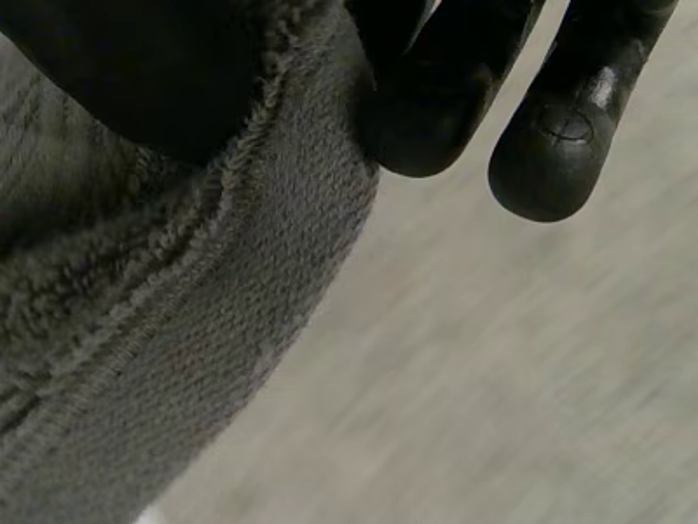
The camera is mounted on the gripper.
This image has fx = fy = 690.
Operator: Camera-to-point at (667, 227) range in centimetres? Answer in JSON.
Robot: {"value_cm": 54.2}
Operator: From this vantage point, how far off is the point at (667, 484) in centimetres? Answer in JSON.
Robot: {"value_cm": 51.2}
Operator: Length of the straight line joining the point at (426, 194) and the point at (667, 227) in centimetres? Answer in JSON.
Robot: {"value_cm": 18.9}
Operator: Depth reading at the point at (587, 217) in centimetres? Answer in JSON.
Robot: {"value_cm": 55.3}
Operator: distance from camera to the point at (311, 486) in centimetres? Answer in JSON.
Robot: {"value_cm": 55.5}
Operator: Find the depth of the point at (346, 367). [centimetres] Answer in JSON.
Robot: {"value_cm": 56.5}
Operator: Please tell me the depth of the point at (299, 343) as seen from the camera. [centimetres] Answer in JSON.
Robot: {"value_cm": 57.7}
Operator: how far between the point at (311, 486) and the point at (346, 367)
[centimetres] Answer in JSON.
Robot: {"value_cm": 9.7}
